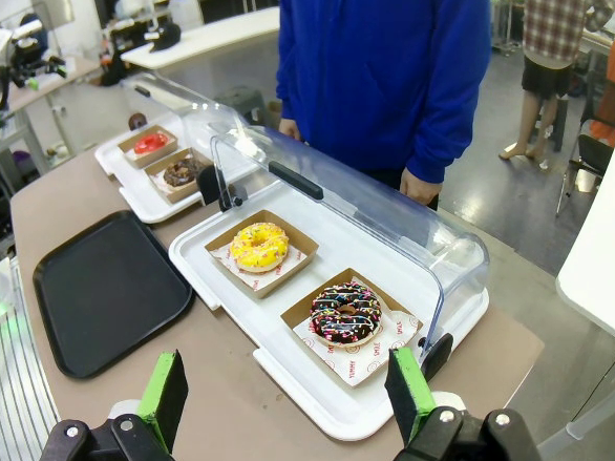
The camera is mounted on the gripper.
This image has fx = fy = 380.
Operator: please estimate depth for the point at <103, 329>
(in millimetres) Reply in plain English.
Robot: Looking through the camera, the point at <103, 329> is about 533mm away.
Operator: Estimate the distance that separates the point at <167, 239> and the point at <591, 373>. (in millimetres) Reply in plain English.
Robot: The Euclidean distance from the point at <167, 239> to the point at <591, 373> measures 1540mm.
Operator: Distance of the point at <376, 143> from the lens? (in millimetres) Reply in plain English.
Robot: The camera's distance to the point at <376, 143> comes out to 751mm.
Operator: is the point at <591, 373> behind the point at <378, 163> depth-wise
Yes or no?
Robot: yes
